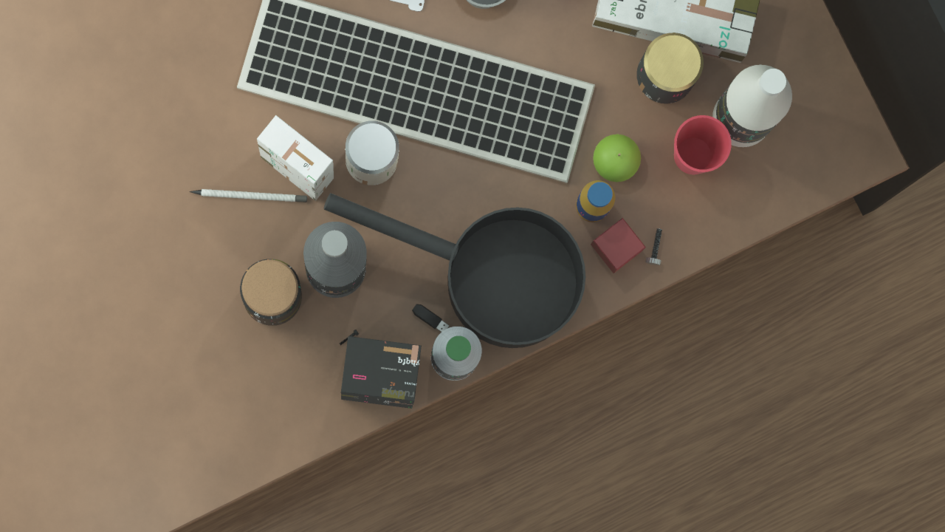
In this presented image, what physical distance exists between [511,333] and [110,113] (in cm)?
57.8

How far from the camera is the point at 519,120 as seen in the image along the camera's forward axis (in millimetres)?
4025

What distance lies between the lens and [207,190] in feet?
13.161

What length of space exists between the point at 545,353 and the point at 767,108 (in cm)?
90.8

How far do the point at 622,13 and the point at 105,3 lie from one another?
2.145ft

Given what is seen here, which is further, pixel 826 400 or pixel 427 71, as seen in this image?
pixel 826 400

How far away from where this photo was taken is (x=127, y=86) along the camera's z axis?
4.028 meters

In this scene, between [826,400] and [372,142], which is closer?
[372,142]

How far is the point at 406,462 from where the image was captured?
462.0cm

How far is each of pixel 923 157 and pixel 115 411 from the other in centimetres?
109.2

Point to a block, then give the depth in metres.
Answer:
[618,245], 3.985 metres

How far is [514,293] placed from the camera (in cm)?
401.7

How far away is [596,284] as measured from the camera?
4.026 meters

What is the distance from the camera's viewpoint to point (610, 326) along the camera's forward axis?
465.0cm

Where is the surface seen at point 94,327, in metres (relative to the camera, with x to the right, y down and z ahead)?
(-0.473, 0.077, 3.997)

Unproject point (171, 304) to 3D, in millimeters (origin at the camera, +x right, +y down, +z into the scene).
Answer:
(-378, 48, 4004)

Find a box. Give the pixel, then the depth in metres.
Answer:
(295, 158), 3.848 metres

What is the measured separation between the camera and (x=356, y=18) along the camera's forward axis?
403.3 cm
